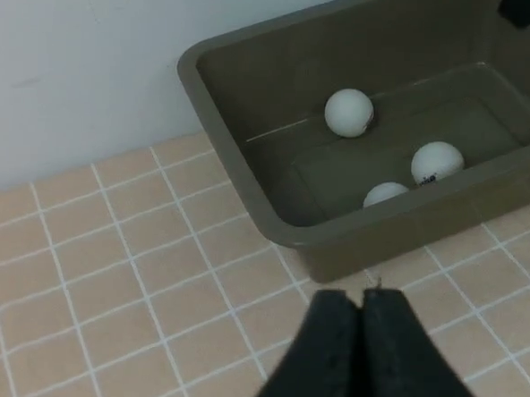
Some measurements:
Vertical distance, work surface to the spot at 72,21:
133 mm
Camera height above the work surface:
445 mm
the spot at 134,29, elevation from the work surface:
113 mm
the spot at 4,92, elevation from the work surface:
88 mm
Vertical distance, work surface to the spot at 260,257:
0 mm
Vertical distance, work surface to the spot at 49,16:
141 mm
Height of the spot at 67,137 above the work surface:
30 mm
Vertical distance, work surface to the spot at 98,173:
0 mm
